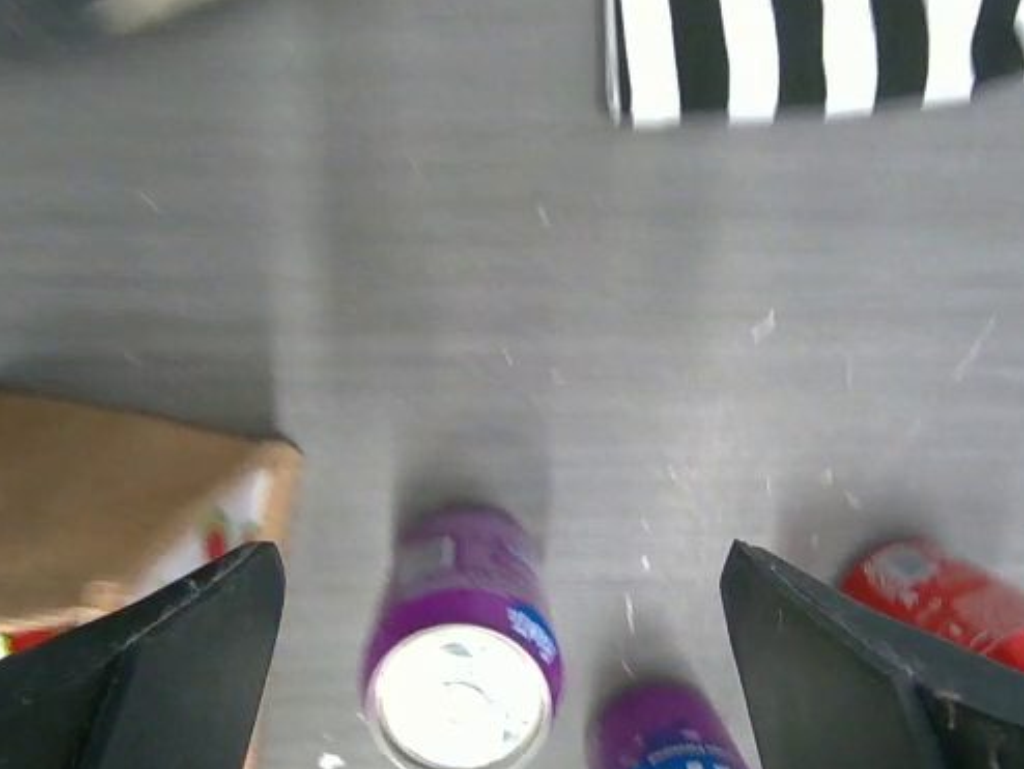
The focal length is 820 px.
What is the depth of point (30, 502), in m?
0.24
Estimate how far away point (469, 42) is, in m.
0.31
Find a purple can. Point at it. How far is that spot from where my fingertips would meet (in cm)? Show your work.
Where the fingertips would meet: at (499, 563), depth ≈ 14.9 cm
Purple can: at (465, 668), depth ≈ 24.4 cm
Forward = object depth - fingertip depth = 24.4 - 14.9 = 9.5 cm
Right of the fingertips ≈ -1.2 cm
Down from the fingertips ≈ 4.3 cm
Distance = √(forward² + right² + down²) = √(9.5² + (-1.2)² + 4.3²) = 10.5 cm
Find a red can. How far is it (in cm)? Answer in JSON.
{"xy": [921, 585], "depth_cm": 31.5}
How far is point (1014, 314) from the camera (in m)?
0.34
